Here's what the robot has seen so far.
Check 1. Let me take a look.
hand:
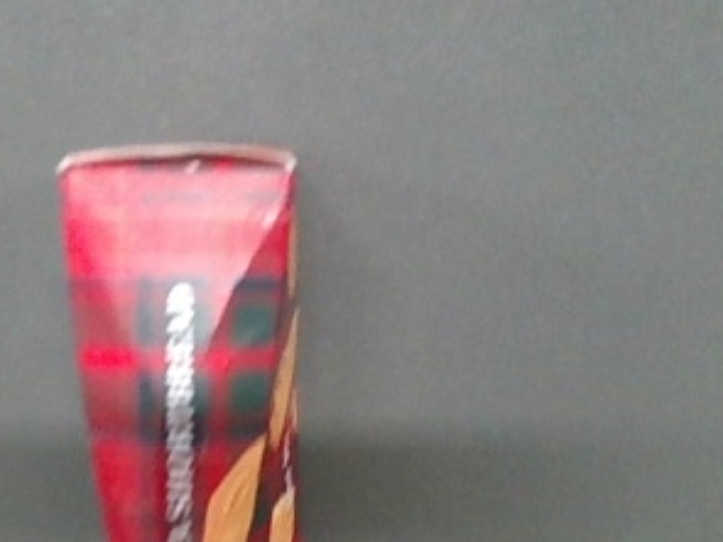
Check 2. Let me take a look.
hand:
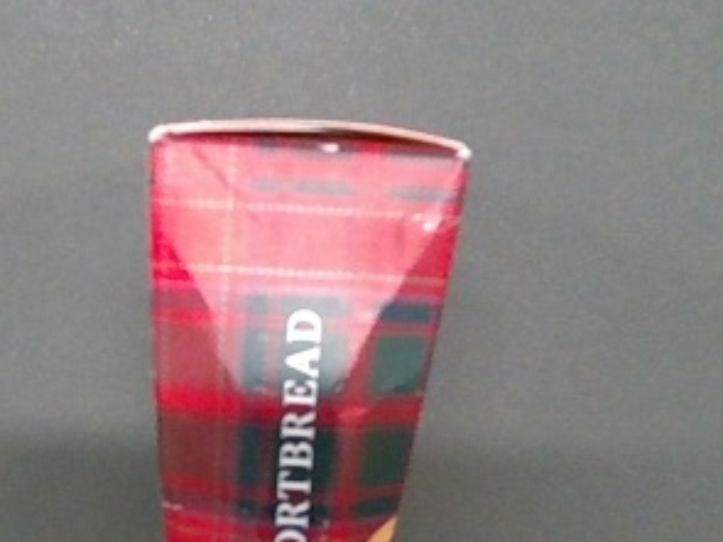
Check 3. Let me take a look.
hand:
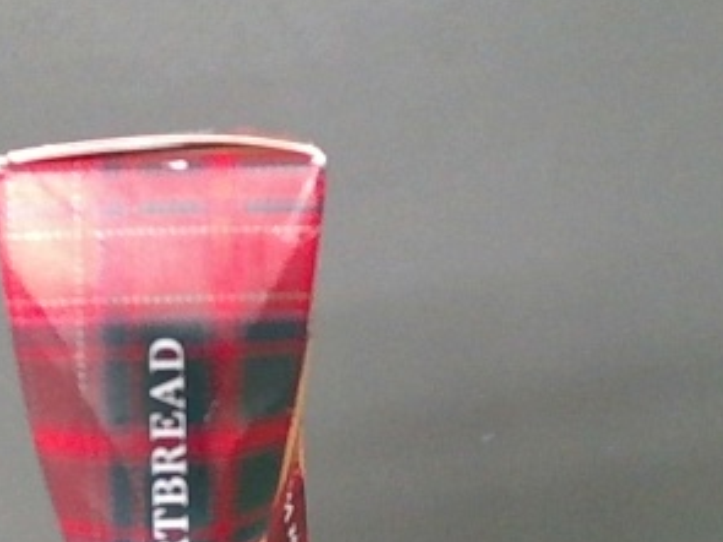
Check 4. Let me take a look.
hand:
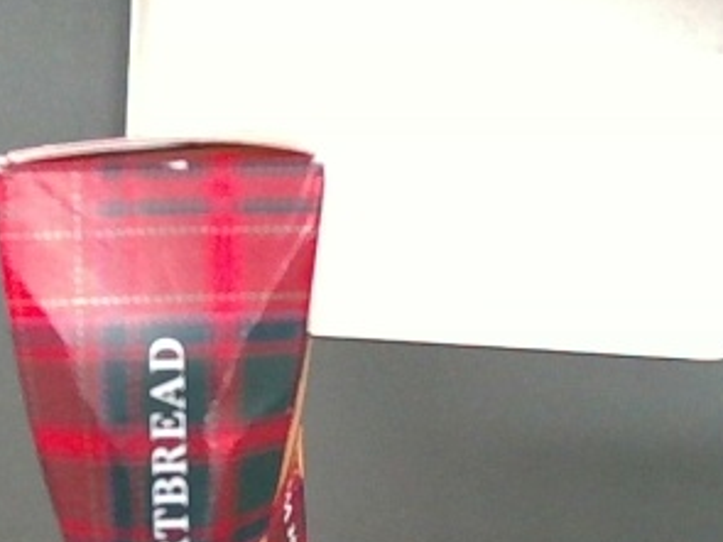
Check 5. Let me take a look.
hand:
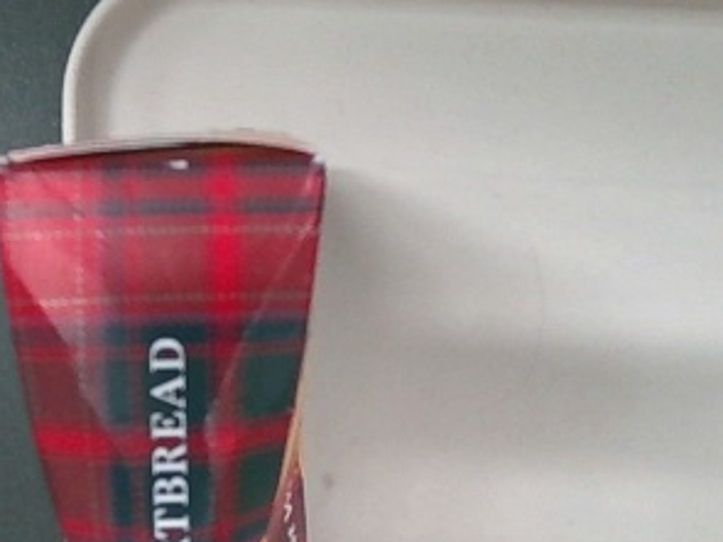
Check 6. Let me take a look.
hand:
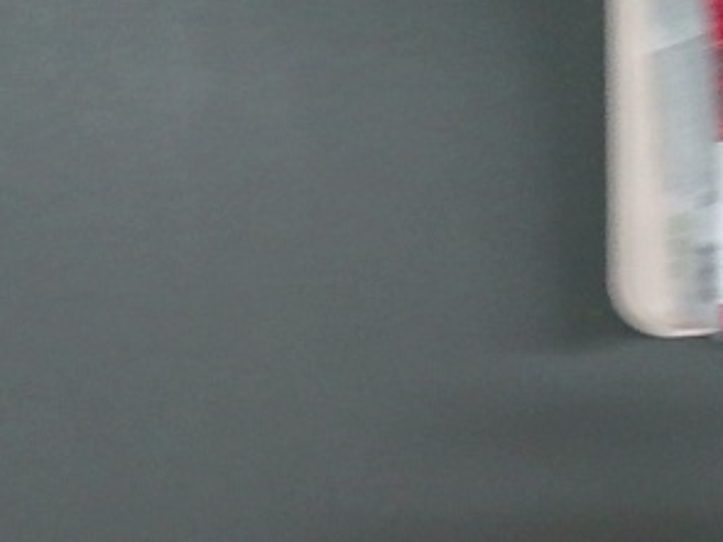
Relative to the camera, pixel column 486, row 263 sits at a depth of 55.5 cm.
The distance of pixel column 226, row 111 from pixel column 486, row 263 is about 17.0 cm.
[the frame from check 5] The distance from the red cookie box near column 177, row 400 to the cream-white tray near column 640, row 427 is 17.9 cm.
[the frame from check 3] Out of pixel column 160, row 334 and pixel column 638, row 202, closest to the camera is pixel column 160, row 334.
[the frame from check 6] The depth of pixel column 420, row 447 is 56.7 cm.
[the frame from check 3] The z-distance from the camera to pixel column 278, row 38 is 60.3 cm.
